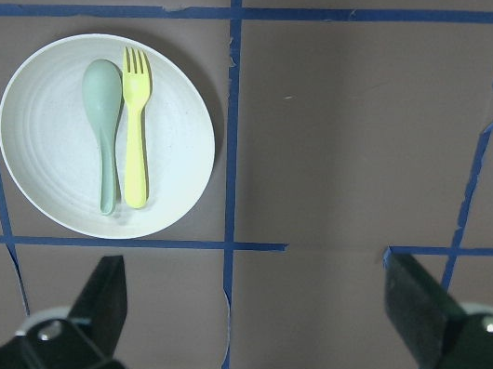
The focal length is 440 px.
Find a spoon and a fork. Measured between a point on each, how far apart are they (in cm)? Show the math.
Spoon: at (104, 123), depth ≈ 39.4 cm
Fork: at (134, 140), depth ≈ 40.5 cm
Offset in the image plane ≈ 2.9 cm
Depth offset = 40.5 - 39.4 = 1.1 cm
Distance = sqrt(offset in the image plane^2 + depth offset^2) = sqrt(2.9^2 + 1.1^2) = 3.1 cm
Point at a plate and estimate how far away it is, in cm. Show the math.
Location: (48, 140)
Edge pixels: (27, 58), (185, 215)
Apparent size = sqrt((185 - 27)^2 + (215 - 58)^2) = 223 px
Actual size ≈ 19.8 cm
Distance from the camera = focal length * actual size / apparent size = 440 * 19.8 / 223 = 39.1 cm
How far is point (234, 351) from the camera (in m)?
0.522
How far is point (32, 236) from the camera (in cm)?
46.7
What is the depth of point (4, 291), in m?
0.497
